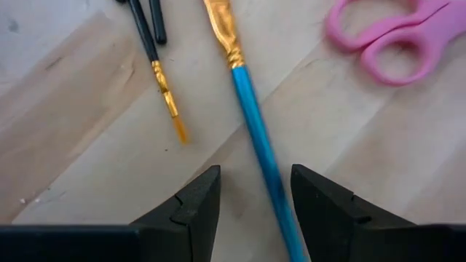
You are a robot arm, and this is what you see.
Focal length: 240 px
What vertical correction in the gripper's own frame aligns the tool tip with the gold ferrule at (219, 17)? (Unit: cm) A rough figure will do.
Go 7 cm up.
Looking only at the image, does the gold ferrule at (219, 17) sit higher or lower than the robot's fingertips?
In the image, the gold ferrule at (219, 17) appears higher than the robot's fingertips.
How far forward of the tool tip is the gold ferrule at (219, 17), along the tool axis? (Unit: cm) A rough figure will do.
About 2 cm, forward only.
